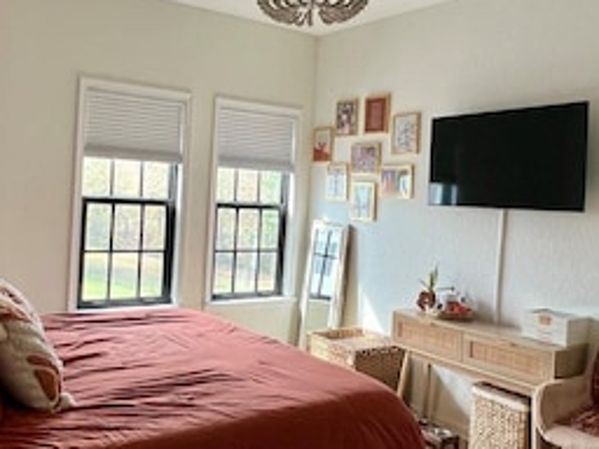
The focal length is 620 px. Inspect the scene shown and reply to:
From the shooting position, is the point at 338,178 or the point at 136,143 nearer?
the point at 136,143

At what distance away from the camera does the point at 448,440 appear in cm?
372

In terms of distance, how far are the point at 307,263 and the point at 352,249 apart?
1.43 ft

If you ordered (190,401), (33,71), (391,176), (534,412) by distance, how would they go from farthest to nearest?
(391,176) > (33,71) > (534,412) > (190,401)

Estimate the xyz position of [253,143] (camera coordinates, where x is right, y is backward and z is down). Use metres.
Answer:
(-0.37, -4.59, -0.62)

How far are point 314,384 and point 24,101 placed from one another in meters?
2.48

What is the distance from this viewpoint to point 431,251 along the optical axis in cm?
407

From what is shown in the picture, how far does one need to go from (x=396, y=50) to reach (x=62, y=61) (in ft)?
7.30

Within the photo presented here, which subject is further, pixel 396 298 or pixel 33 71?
pixel 396 298

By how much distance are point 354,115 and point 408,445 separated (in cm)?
283

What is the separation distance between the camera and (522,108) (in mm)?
3510

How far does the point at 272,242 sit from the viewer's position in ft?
15.9

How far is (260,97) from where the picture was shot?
457cm

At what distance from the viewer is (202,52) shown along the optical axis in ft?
13.9

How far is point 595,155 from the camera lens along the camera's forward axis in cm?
329

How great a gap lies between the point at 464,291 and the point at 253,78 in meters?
2.10

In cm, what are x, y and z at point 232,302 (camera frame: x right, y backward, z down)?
(-52, -454, 56)

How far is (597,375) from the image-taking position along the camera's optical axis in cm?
316

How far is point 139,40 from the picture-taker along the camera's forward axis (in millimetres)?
3909

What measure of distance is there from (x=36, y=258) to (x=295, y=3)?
242cm

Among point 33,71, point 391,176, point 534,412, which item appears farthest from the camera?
point 391,176

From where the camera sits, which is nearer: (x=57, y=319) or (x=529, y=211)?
(x=57, y=319)

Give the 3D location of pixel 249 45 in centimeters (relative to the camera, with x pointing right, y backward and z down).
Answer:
(-40, -447, -133)
